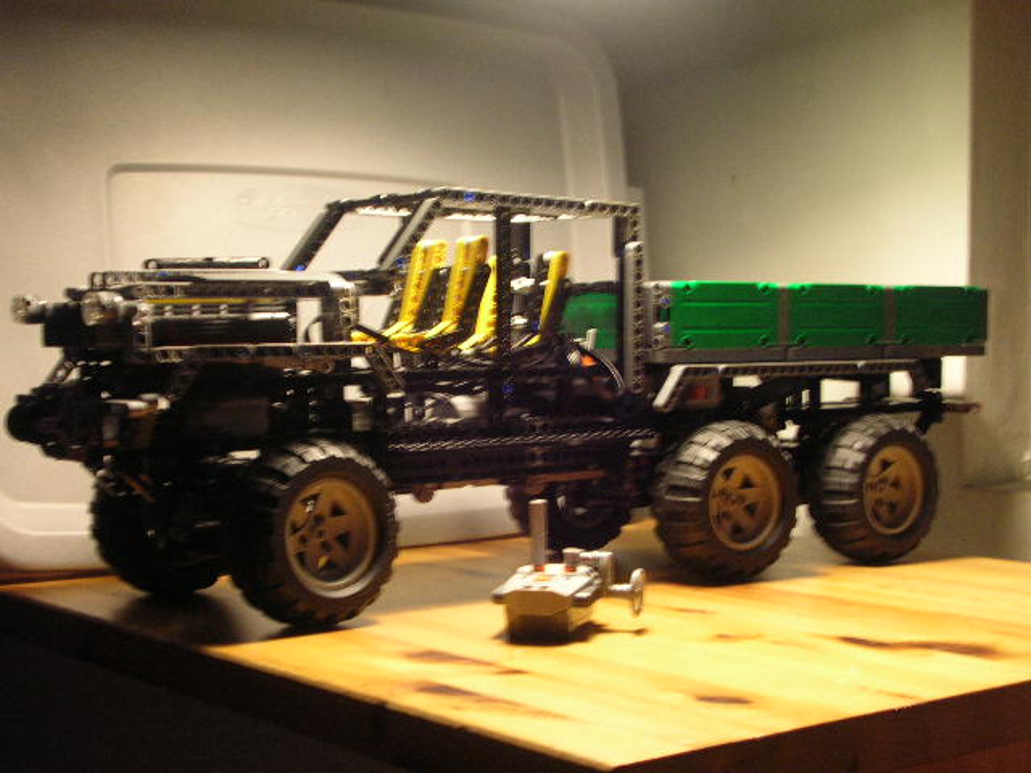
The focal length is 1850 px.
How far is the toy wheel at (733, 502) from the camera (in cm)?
109.4
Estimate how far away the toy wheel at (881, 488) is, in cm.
117.0
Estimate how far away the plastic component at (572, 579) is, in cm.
93.1
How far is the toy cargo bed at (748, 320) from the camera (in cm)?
122.1
